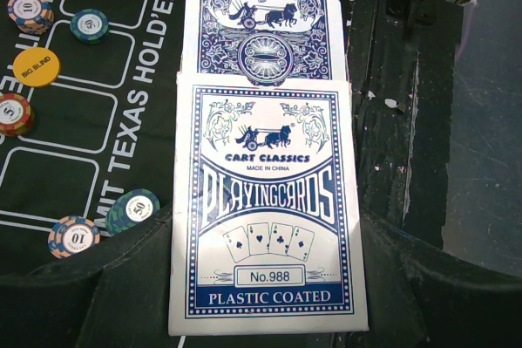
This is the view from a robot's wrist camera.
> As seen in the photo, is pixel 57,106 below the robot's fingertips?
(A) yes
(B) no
B
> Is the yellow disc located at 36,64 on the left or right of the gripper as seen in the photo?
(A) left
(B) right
A
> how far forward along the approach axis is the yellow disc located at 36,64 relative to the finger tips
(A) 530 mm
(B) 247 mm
B
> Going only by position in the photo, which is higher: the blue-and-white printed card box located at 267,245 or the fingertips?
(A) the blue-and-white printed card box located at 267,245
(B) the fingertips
B
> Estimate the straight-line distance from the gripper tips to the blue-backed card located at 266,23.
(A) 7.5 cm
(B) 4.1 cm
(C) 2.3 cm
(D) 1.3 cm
A
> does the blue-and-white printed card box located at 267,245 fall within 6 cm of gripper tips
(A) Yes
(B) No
A
